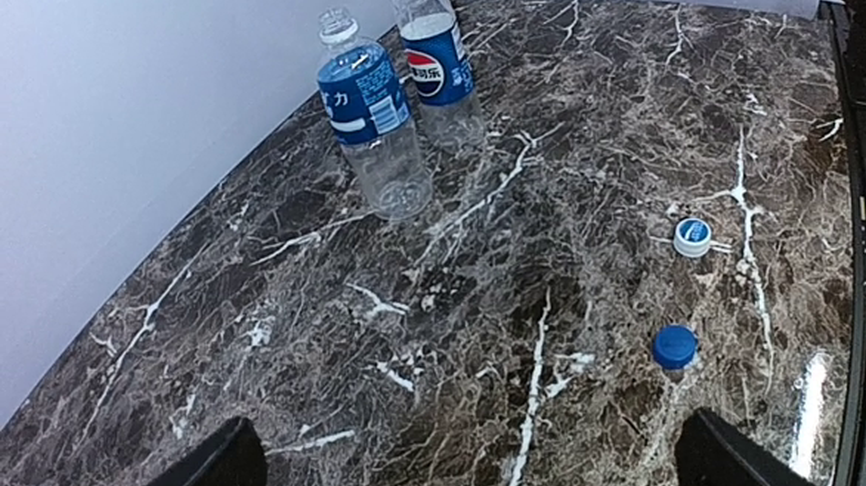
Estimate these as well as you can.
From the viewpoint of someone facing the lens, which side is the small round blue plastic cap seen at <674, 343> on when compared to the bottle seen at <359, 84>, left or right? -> Left.
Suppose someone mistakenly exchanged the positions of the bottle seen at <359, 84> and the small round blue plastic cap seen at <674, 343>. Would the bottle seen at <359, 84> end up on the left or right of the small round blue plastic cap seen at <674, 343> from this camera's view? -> Right.
